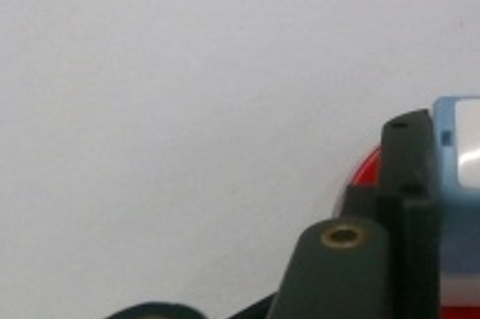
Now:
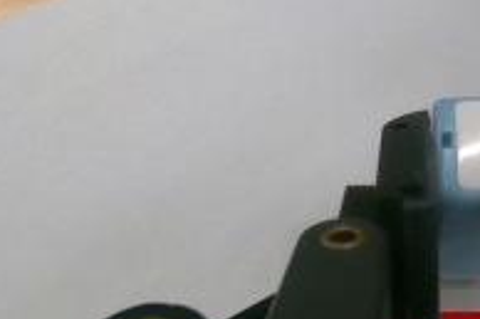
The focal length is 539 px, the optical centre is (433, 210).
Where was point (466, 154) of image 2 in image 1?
moved
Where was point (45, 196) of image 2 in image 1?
out of view
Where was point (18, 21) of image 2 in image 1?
out of view
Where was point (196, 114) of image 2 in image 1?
out of view
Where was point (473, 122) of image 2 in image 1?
moved
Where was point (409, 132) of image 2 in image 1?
on the gripper
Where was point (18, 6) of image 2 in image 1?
out of view
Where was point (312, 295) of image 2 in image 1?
on the gripper
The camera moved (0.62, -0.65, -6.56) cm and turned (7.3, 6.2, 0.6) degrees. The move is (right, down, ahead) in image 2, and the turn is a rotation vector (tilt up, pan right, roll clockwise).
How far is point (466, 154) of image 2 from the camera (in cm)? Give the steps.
Same point in image 1: it moved, so can't triangulate
Depth by eye ~ 10.1 cm
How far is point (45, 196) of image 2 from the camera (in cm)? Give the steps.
Same point in image 1: out of view, so can't triangulate
Depth by eye ~ 21.9 cm
